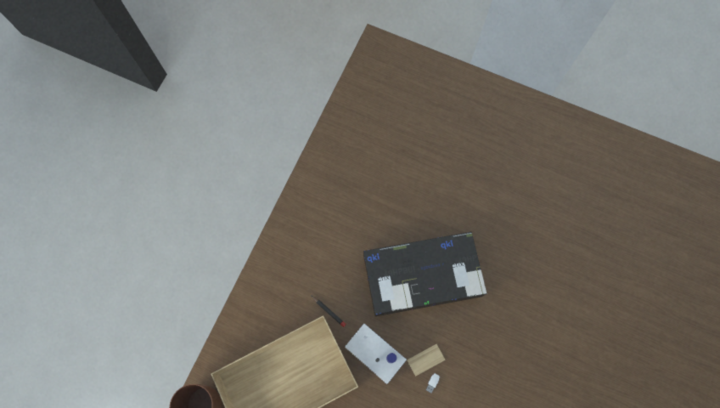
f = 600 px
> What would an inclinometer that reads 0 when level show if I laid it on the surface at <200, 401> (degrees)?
0
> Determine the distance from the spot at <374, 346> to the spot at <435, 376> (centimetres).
13.3
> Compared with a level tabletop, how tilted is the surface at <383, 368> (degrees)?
0
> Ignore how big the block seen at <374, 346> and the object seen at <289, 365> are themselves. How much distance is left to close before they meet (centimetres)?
1.0
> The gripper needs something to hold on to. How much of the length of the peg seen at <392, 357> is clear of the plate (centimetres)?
3.5
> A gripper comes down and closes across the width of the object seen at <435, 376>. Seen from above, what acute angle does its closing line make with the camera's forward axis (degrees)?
61
